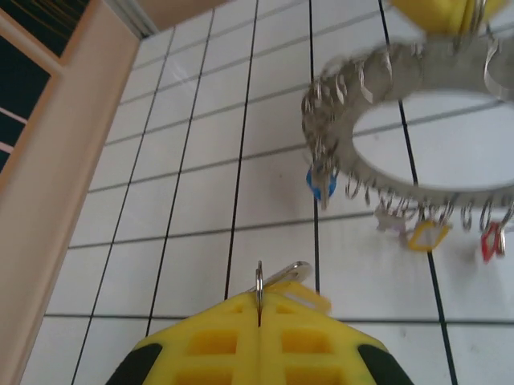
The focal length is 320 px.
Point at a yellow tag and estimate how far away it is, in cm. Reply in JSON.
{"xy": [429, 234], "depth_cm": 26.8}
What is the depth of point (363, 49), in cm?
41.4
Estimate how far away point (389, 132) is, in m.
0.34
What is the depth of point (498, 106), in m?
0.30
